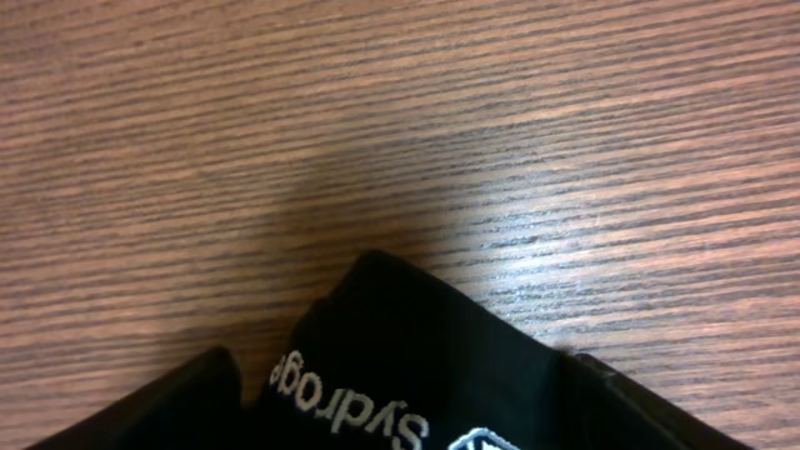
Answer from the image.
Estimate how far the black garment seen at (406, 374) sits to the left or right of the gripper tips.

0.2 cm to the right.

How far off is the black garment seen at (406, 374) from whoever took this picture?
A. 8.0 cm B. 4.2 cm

A

